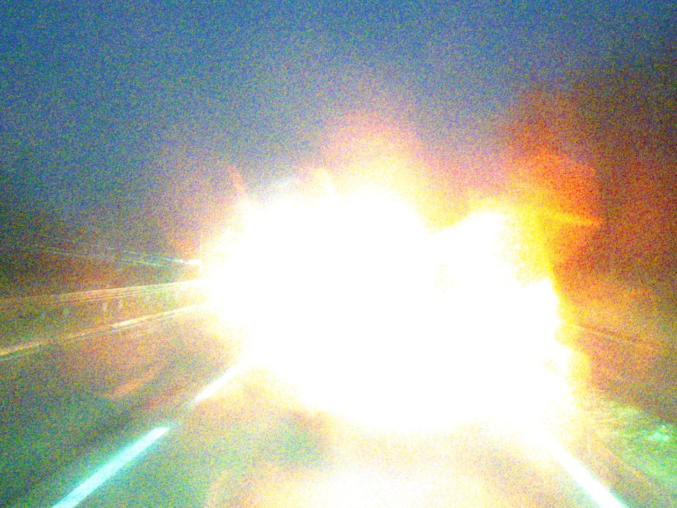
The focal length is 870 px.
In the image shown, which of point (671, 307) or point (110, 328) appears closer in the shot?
point (110, 328)

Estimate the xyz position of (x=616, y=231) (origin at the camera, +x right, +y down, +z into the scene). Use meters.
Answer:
(9.95, -0.75, 30.60)

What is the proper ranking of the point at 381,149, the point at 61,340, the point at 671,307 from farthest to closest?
1. the point at 671,307
2. the point at 61,340
3. the point at 381,149

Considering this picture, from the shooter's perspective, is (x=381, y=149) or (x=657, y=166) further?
(x=657, y=166)

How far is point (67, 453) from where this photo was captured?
7142 mm

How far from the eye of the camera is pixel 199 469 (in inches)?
263

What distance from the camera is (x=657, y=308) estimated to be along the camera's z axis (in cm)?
2242

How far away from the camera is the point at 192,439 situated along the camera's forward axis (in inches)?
302

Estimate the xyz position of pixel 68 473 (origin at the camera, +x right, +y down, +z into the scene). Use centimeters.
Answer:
(-196, 152, 642)

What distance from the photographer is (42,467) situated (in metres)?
6.68

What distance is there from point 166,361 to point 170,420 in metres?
5.08

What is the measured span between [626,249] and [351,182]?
24297 mm

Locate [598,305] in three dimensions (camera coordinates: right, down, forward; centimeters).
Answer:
(854, 162, 2803)

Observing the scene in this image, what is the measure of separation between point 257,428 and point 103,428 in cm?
155

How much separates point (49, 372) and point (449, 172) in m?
7.15

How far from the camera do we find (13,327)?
1524cm

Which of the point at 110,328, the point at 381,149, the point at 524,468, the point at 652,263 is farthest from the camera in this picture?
the point at 652,263

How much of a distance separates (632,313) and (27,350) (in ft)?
53.1

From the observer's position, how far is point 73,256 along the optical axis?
4655 cm

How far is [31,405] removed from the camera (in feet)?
31.0

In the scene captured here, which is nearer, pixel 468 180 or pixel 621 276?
pixel 468 180

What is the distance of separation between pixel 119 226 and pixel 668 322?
24.3 metres

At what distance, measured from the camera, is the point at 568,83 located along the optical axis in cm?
3062
